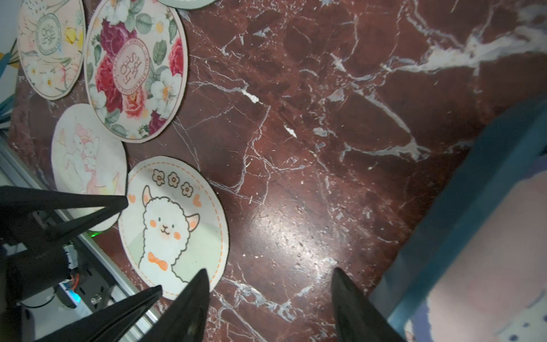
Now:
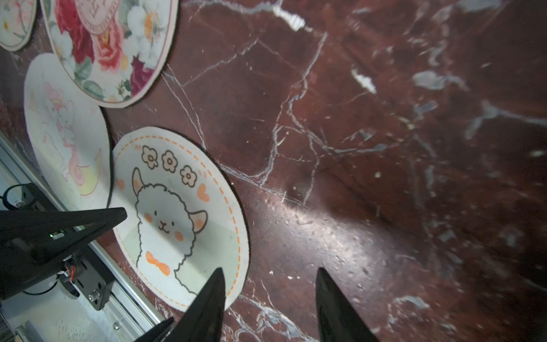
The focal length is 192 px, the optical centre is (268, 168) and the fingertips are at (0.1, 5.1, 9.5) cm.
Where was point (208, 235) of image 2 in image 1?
[199, 232]
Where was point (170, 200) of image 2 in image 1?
[172, 208]
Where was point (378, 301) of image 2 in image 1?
[310, 264]
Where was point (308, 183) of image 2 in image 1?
[265, 189]
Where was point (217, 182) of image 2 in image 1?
[207, 192]
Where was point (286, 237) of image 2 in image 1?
[253, 227]
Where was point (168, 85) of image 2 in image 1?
[176, 129]
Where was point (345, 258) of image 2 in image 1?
[289, 237]
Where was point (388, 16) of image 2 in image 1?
[299, 100]
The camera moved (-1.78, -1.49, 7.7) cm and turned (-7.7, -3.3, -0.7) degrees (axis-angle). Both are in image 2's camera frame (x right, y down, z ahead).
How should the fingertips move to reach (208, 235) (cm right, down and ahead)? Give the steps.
Same point in image 1: (199, 232)
Lens distortion: small
Corrected for the turn = (199, 232) rotated by (7.7, 3.3, 0.7) degrees = (213, 203)
Parallax in y = 203 − 235 = -32 px
Pixels from centre = 203 − 168 = 35 px
Depth = (focal length × move down − pixels from centre × move ahead) ÷ parallax = (192 × (-1.49) − 35 × 7.7) ÷ (-32) = (-286.08 − 269.5) ÷ (-32) = -555.58 ÷ (-32) = 17.4 cm
Right of the camera ≈ -5.4 cm
Down from the camera ≈ 5.7 cm
Offset = (right, down, depth) − fingertips = (-5.4, 5.7, 17.4) − (0.1, 5.1, 9.5) = (-5.5, 0.6, 7.9) cm
Would the fingertips close on that exact spot? no
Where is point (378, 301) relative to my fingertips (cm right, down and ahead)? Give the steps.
Same point in image 1: (310, 264)
Lens distortion: small
Corrected for the turn = (310, 264) rotated by (7.7, 3.3, 0.7) degrees = (318, 235)
Parallax in y = 235 − 301 = -66 px
Pixels from centre = 235 − 168 = 67 px
Depth = (focal length × move down − pixels from centre × move ahead) ÷ parallax = (192 × (-1.49) − 67 × 7.7) ÷ (-66) = (-286.08 − 515.9) ÷ (-66) = -801.98 ÷ (-66) = 12.2 cm
Right of the camera ≈ 7.0 cm
Down from the camera ≈ 7.9 cm
Offset = (right, down, depth) − fingertips = (7.0, 7.9, 12.2) − (0.1, 5.1, 9.5) = (6.9, 2.8, 2.7) cm
Would the fingertips close on that exact spot? no
